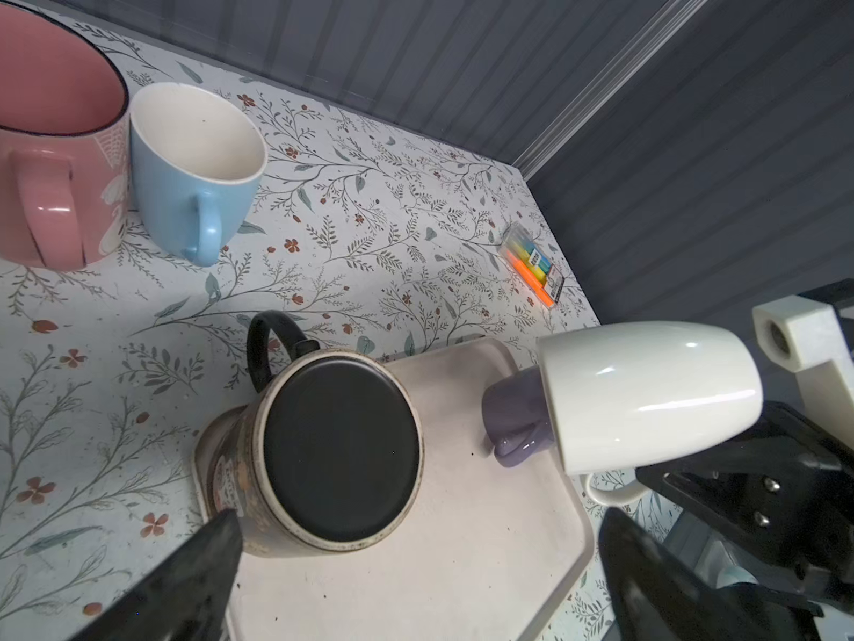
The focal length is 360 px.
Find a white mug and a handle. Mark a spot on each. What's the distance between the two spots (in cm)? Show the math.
White mug: at (653, 390), depth ~ 19.2 cm
Handle: at (41, 168), depth ~ 17.4 cm
Offset in the image plane ~ 32.3 cm
Depth offset = 19.2 - 17.4 = 1.8 cm
Straight-line distance = sqrt(offset in the image plane**2 + depth offset**2) = sqrt(32.3**2 + 1.8**2) = 32.4 cm
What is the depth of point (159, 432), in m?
0.25
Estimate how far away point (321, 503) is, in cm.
17.9
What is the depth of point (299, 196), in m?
0.41
